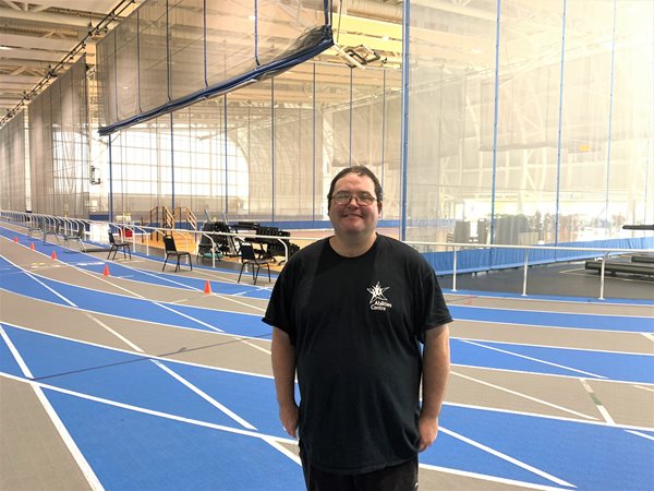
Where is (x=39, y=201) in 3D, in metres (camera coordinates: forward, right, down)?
(39.47, -22.41, -3.44)

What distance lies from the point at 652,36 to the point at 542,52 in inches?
235

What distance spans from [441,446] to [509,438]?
1.85 ft

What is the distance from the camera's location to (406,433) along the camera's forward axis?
73.8 inches

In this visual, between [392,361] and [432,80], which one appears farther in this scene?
[432,80]

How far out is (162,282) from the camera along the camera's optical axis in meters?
11.6

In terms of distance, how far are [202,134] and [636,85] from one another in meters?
23.8

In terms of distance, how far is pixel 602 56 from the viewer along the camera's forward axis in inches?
629

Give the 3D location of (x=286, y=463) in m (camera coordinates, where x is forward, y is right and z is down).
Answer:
(3.48, -0.28, 1.50)

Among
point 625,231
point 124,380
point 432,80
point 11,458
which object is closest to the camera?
point 11,458

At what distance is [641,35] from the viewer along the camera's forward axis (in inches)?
667

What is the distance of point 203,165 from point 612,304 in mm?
27986

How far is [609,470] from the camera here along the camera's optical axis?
11.1ft

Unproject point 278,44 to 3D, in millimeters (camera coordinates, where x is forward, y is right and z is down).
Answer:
(11516, -1104, -4578)

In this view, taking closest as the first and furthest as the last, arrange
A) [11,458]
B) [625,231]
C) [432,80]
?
[11,458] → [432,80] → [625,231]

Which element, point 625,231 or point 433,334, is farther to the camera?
point 625,231

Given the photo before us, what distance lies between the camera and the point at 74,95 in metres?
29.2

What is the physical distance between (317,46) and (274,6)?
2512mm

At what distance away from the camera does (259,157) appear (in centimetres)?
3309

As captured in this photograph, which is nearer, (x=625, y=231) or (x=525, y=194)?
(x=525, y=194)

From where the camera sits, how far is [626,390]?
16.1ft

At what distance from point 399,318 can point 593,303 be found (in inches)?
342

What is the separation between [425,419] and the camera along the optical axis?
199 cm
